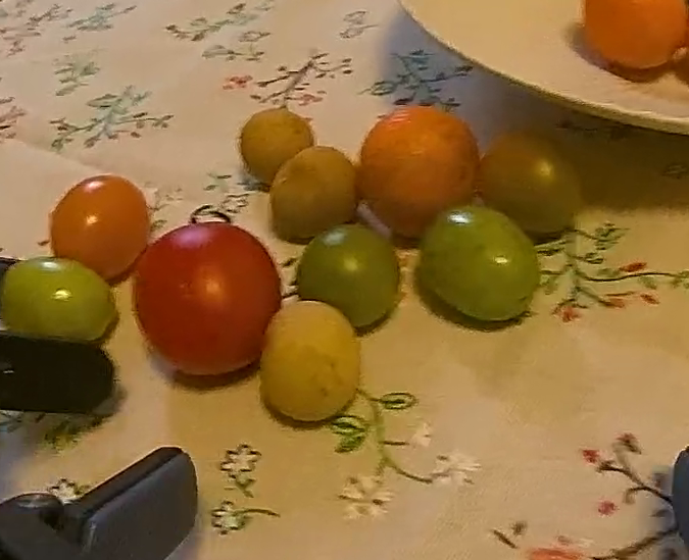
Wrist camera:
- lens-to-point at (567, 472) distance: 6.1 inches.
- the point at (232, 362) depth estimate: 7.1 inches.
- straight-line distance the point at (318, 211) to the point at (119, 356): 2.7 inches.
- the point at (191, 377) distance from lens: 7.7 inches.
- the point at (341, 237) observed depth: 7.6 inches.
